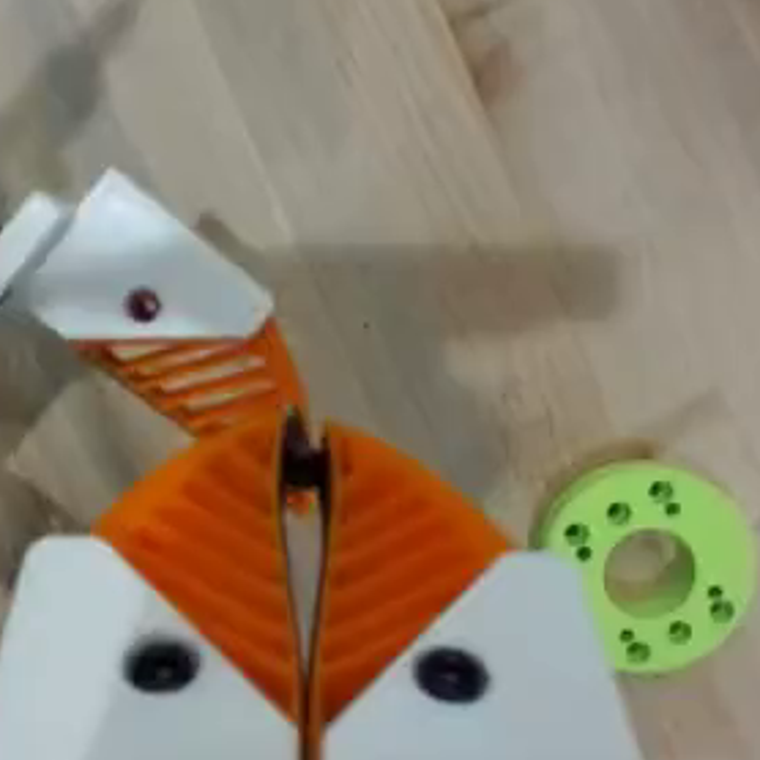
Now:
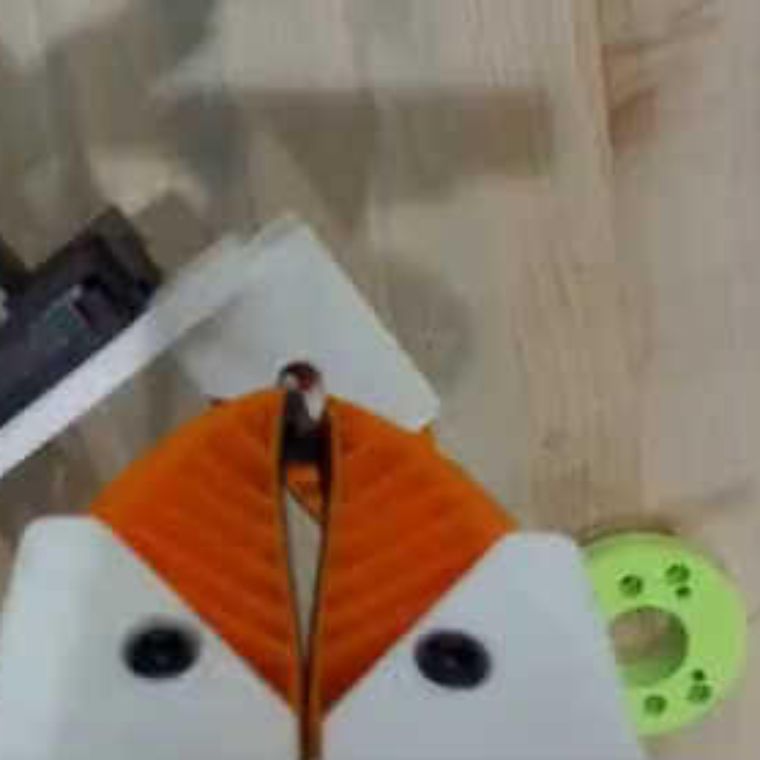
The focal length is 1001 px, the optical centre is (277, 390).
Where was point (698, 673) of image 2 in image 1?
[714, 590]
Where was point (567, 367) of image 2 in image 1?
[500, 317]
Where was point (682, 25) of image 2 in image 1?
out of view
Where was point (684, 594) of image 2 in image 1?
[675, 510]
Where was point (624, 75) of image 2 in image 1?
[476, 38]
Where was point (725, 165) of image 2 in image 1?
[595, 95]
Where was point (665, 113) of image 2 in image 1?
[524, 62]
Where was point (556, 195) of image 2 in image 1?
[444, 160]
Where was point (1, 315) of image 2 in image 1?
out of view
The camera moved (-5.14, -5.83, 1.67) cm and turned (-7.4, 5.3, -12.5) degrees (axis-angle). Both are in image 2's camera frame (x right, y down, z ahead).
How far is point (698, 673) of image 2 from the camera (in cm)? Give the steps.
Same point in image 1: (714, 590)
Lens distortion: small
Without the rotation = (714, 590) rotated by (7.4, -5.3, 12.5) degrees = (564, 529)
Parallax in y = 529 - 673 = -144 px
Pixels from centre = 529 - 390 = 139 px
Depth = (focal length * move down - pixels from centre * move ahead) / parallax = (1001 * (-5.83) - 139 * 1.67) / (-144) = (-5835.83 - 232.13) / (-144) = -6067.96 / (-144) = 42.1 cm
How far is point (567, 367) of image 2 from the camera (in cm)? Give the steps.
Same point in image 1: (500, 317)
Lens distortion: small
Without the rotation = (500, 317) rotated by (7.4, -5.3, 12.5) degrees = (432, 229)
Parallax in y = 229 - 367 = -138 px
Pixels from centre = 229 - 390 = -161 px
Depth = (focal length * move down - pixels from centre * move ahead) / parallax = (1001 * (-5.83) - (-161) * 1.67) / (-138) = (-5835.83 - (-268.87)) / (-138) = -5566.96 / (-138) = 40.3 cm
